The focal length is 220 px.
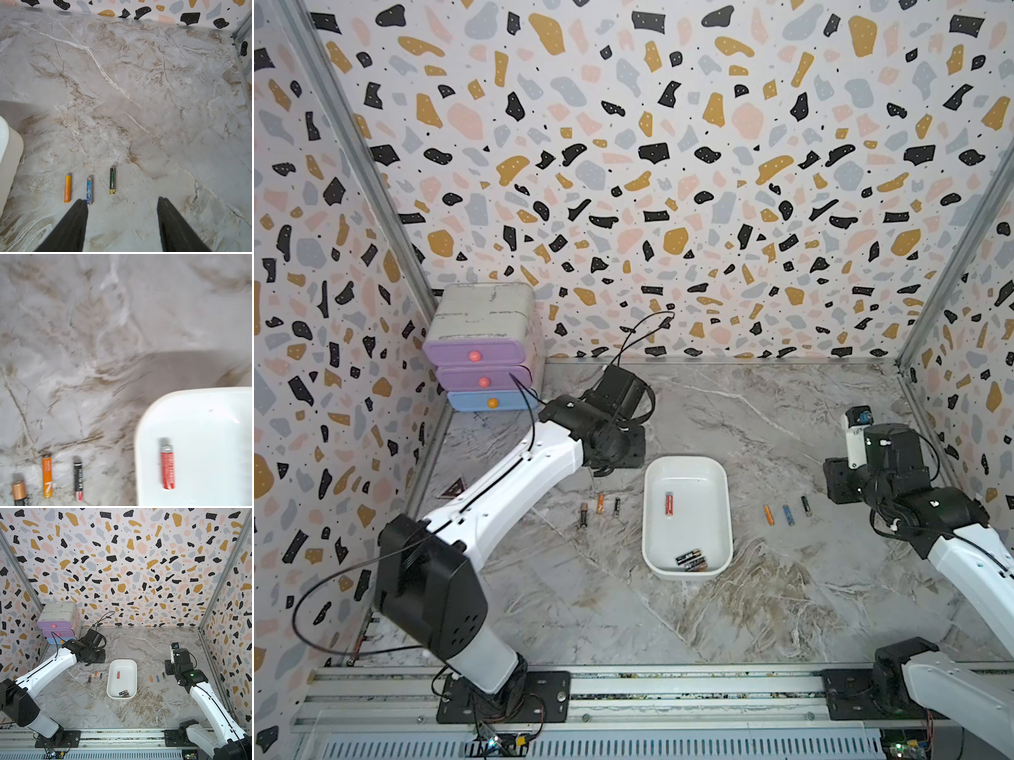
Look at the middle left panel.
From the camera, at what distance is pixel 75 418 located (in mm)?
250

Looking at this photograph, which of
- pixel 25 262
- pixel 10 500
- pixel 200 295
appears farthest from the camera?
pixel 200 295

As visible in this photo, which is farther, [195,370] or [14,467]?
[195,370]

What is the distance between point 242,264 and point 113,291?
0.169 m

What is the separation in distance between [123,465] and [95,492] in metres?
0.045

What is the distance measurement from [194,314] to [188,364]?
58mm

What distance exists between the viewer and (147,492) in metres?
0.249

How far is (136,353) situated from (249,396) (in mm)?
127

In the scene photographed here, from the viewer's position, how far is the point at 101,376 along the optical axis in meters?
0.262

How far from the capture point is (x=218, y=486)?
10.37 inches

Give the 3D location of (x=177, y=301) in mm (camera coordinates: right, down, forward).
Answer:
(62, -86, 290)

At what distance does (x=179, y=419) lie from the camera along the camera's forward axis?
0.266 metres

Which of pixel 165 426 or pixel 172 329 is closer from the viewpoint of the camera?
pixel 165 426

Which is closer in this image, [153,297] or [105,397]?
[105,397]

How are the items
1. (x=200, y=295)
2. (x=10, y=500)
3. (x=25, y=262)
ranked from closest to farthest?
(x=10, y=500) < (x=25, y=262) < (x=200, y=295)

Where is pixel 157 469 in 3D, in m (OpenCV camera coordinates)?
(0.037, 0.101, 0.254)

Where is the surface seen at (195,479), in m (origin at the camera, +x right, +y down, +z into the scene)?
(0.085, 0.115, 0.260)

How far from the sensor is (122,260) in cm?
28.5

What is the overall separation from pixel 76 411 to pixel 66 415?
1.2 centimetres

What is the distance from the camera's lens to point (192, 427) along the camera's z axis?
267 mm

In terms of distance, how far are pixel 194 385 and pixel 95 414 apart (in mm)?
126

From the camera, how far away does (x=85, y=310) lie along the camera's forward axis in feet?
0.884

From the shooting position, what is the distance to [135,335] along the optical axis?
10.83 inches
